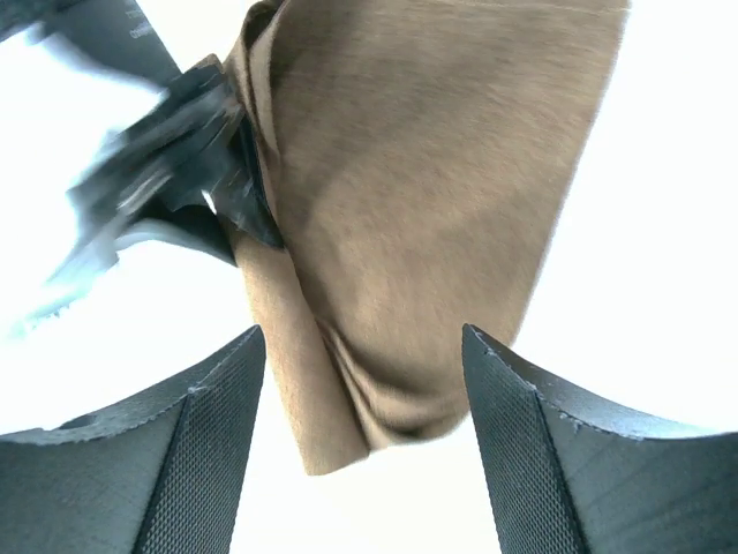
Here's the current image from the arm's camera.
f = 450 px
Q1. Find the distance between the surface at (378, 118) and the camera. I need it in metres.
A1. 0.241

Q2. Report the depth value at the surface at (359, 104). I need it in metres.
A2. 0.245

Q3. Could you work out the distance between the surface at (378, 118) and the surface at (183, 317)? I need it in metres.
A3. 0.199

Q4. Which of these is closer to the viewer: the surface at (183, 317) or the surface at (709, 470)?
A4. surface at (709, 470)

